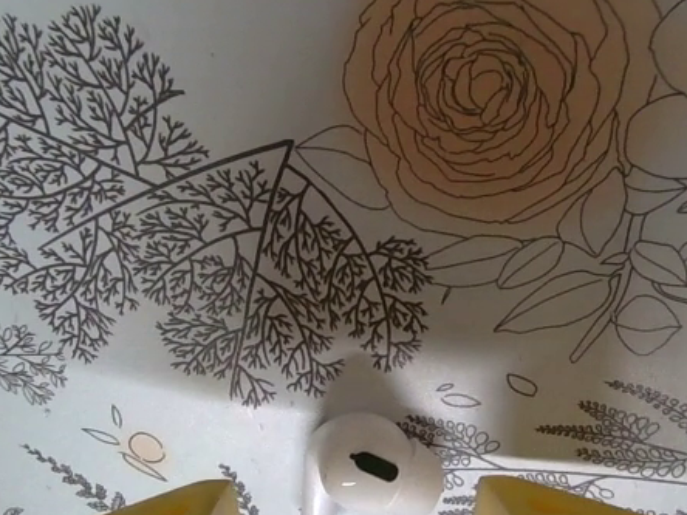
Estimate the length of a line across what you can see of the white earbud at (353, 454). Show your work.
Real size ≈ 1.6 cm
Opposite edges: (340, 416), (374, 511)
Apparent size = sqrt((374 - 340)^2 + (511 - 416)^2) = 101 px
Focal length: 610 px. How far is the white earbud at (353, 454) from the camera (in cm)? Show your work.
Depth = focal length * real size / apparent size = 610 * 1.6 / 101 = 9.7 cm
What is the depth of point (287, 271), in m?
0.097
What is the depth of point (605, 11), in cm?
7.5
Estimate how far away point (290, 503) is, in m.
0.116
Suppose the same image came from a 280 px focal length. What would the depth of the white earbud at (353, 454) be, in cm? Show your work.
Depth = focal length * real size / apparent size = 280 * 1.6 / 101 = 4.4 cm
